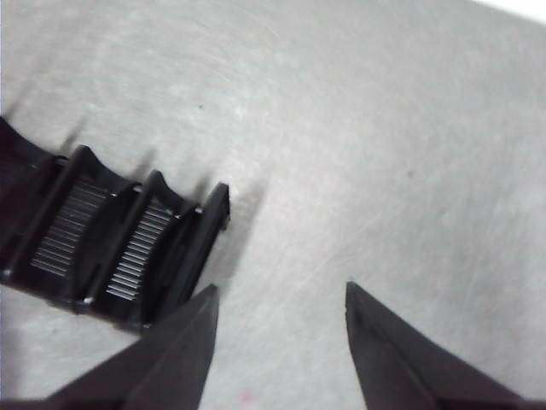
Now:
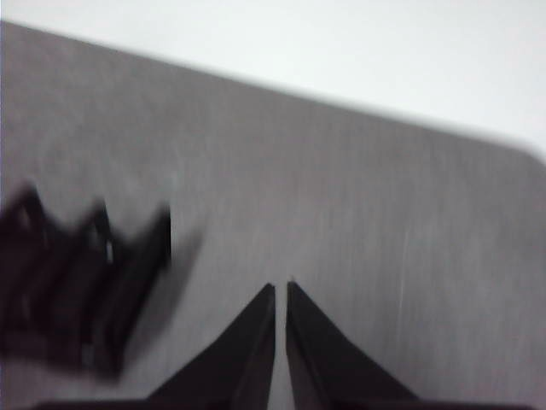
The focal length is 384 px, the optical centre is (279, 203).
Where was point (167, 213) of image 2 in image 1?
[225, 192]
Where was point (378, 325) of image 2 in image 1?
[436, 319]
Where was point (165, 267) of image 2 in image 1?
[224, 228]
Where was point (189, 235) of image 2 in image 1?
[249, 190]
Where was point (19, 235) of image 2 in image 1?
[78, 193]
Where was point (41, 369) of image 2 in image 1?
[107, 326]
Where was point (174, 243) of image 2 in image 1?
[233, 200]
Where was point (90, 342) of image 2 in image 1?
[149, 313]
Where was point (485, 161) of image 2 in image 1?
out of view
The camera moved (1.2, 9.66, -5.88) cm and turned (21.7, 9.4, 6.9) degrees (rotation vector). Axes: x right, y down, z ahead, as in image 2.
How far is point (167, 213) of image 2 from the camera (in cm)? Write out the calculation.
In image 1: (225, 192)
Lens distortion: small
Corrected for the turn = (225, 192) rotated by (-21.7, -9.4, -6.9) degrees = (160, 358)
Disparity in y = 358 − 213 = 145 px
Pixels from centre = 358 − 203 = 155 px
Depth = (focal length × move down − pixels from centre × move ahead) ÷ disparity = (384 × 9.66 − 155 × (-5.88)) ÷ 145 = (3709.44 − (-911.4)) ÷ 145 = 4620.84 ÷ 145 = 31.9 cm
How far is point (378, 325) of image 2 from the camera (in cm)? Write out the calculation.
In image 1: (436, 319)
Lens distortion: small
Corrected for the turn = (436, 319) rotated by (-21.7, -9.4, -6.9) degrees = (413, 473)
Disparity in y = 473 − 325 = 148 px
Pixels from centre = 473 − 203 = 270 px
Depth = (focal length × move down − pixels from centre × move ahead) ÷ disparity = (384 × 9.66 − 270 × (-5.88)) ÷ 148 = (3709.44 − (-1587.6)) ÷ 148 = 5297.04 ÷ 148 = 35.8 cm
